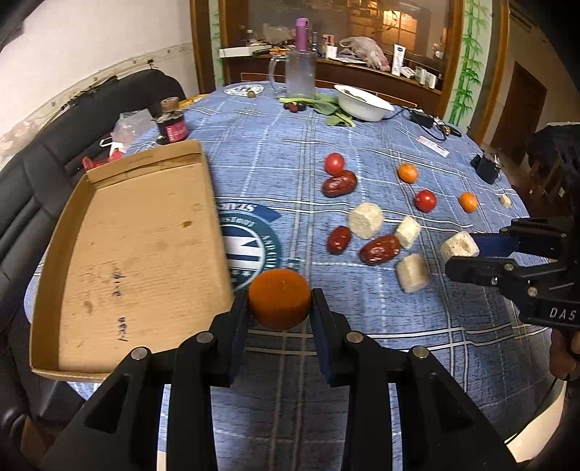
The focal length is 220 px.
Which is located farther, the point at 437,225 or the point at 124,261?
the point at 437,225

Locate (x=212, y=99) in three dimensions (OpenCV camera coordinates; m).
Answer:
(-0.186, -0.388, 0.522)

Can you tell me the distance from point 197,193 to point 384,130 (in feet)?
1.345

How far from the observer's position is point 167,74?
41.56 inches

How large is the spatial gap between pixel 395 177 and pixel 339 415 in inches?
12.70

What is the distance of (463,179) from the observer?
31.8cm

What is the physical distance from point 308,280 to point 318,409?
11.1 centimetres

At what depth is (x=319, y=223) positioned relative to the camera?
237mm

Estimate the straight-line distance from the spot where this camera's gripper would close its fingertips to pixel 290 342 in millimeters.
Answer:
56

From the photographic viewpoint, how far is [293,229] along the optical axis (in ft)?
0.768

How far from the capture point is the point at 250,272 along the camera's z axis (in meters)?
0.200

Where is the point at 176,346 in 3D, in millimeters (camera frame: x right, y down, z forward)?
(-80, 84, 146)

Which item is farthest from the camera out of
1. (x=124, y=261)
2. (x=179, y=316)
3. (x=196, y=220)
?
(x=196, y=220)

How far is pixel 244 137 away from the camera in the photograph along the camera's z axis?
0.361m

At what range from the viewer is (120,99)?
78.0 centimetres

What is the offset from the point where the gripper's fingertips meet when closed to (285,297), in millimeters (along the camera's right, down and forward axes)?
(3, -6, -25)

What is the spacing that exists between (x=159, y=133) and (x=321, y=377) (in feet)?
1.493

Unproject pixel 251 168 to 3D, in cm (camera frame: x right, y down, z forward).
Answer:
(-4.0, -9.8, 30.6)

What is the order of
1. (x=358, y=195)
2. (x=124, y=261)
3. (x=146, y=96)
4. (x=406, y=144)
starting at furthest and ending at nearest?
1. (x=146, y=96)
2. (x=406, y=144)
3. (x=358, y=195)
4. (x=124, y=261)

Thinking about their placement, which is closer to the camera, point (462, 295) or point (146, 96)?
point (462, 295)

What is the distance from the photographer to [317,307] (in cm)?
10.1

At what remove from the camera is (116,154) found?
62.9 centimetres

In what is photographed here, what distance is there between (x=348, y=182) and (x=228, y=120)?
1.027 ft

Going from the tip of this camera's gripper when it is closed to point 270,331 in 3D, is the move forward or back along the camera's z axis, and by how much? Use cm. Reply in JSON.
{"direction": "forward", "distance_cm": 3.6}

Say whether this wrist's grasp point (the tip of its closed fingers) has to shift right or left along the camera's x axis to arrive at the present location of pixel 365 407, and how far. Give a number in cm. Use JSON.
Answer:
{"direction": "right", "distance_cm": 2.4}

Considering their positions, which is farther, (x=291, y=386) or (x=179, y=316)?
(x=179, y=316)

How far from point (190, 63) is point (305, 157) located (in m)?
1.599
